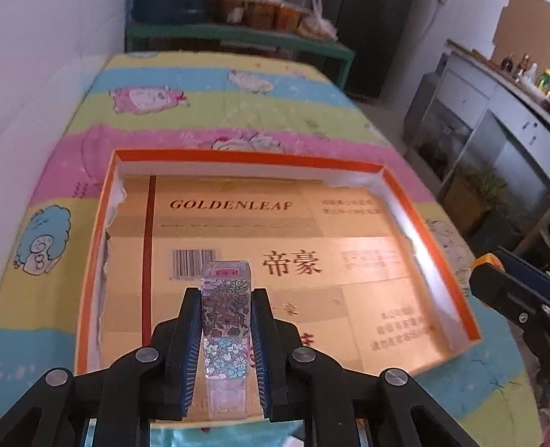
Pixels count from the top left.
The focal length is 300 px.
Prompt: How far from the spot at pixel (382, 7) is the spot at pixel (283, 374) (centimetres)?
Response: Approximately 232.7cm

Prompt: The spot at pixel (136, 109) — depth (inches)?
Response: Approximately 14.2in

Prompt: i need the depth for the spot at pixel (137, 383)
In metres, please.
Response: Approximately 0.063m

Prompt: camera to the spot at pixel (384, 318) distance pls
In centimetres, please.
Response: Approximately 23.2cm

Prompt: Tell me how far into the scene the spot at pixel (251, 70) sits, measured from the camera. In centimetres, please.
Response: Approximately 56.5cm

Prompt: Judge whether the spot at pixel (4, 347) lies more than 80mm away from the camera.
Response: Yes

